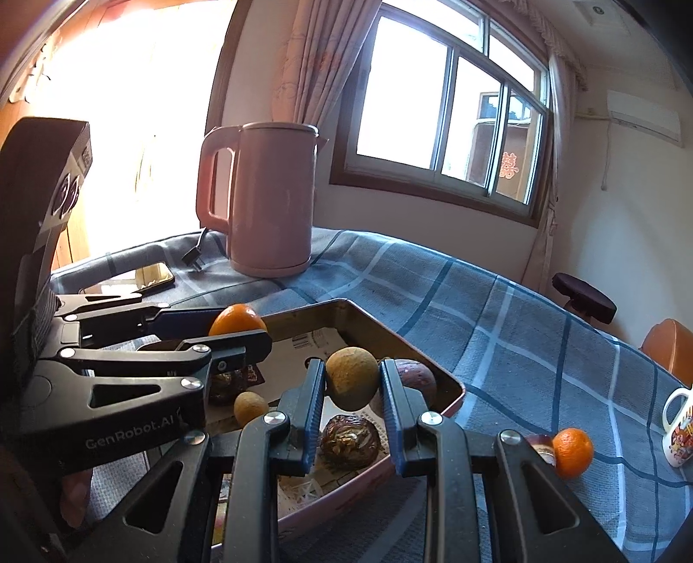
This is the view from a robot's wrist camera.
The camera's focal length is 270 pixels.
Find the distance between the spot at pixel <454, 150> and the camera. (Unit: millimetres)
1311
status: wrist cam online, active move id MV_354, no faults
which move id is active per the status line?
The active move id is MV_354.
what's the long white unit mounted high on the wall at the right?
It's a wall-mounted air conditioner.
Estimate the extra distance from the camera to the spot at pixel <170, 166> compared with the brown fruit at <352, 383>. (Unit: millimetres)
700
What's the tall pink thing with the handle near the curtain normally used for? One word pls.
Boiling
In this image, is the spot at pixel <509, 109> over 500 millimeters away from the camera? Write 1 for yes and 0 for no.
1
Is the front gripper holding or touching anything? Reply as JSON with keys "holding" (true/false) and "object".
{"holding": true, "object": "round brown fruit-like item"}
